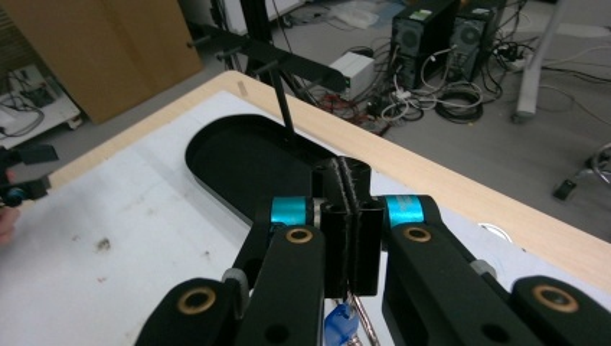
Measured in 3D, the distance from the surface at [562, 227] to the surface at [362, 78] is 137.0 cm.
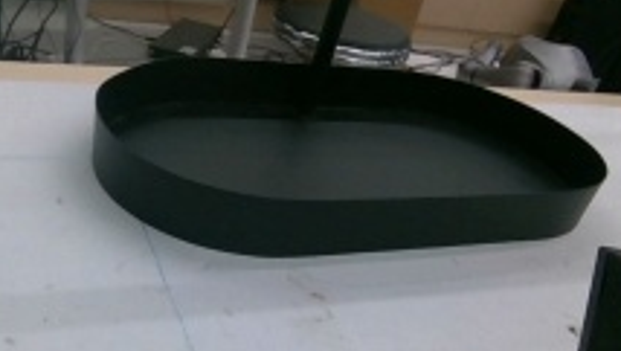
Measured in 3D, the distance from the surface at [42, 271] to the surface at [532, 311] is 21.4 cm.
